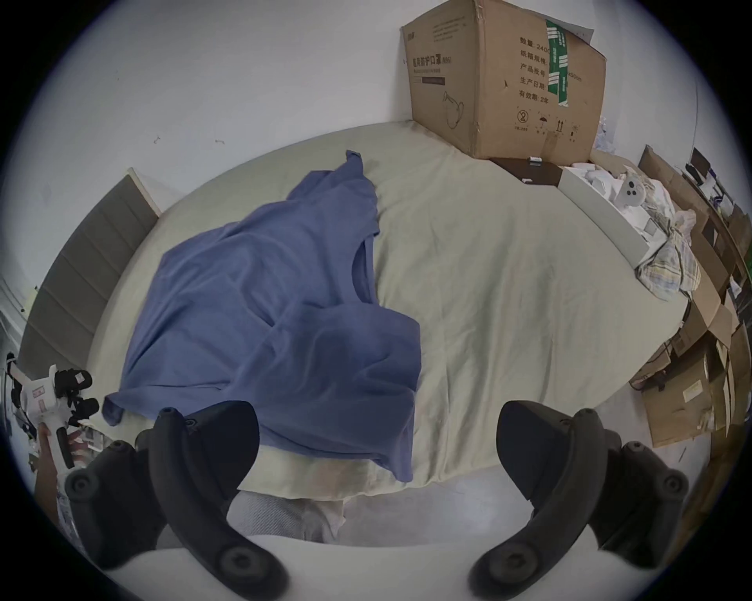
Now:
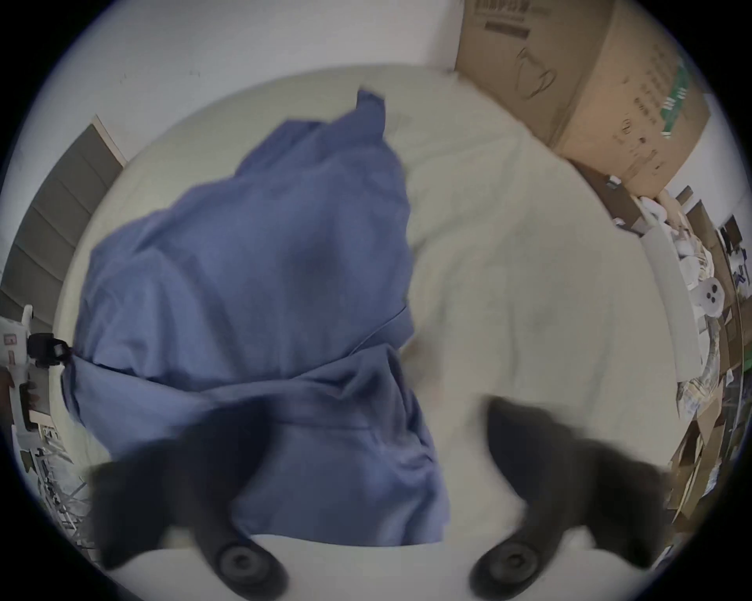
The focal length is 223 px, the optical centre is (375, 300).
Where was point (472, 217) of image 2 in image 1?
[408, 197]
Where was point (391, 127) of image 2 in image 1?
[367, 169]
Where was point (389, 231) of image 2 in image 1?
[368, 208]
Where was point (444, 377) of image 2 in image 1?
[398, 249]
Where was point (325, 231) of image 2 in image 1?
[339, 212]
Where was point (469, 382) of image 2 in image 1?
[411, 249]
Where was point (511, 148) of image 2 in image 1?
[439, 163]
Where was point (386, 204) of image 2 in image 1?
[367, 200]
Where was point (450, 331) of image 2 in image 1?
[399, 234]
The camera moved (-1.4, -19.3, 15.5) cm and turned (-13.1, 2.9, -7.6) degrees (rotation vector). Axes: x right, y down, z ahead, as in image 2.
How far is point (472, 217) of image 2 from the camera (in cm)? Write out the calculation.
Match in image 1: (408, 197)
Lens distortion: too large to triangulate
Depth by eye ~ 18.5 cm
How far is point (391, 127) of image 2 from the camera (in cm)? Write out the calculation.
Match in image 1: (367, 169)
Lens distortion: too large to triangulate
Depth by eye ~ 24.5 cm
